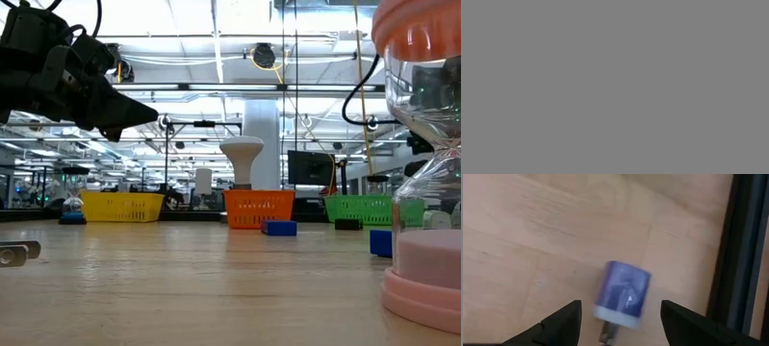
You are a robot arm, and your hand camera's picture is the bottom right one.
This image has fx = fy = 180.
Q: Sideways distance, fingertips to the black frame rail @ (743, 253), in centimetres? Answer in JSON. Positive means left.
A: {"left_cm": -10.0}
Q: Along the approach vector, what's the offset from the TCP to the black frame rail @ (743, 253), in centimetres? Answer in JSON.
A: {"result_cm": 4.5}
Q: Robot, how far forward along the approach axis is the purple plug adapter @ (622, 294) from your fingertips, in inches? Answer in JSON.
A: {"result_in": 0.2}
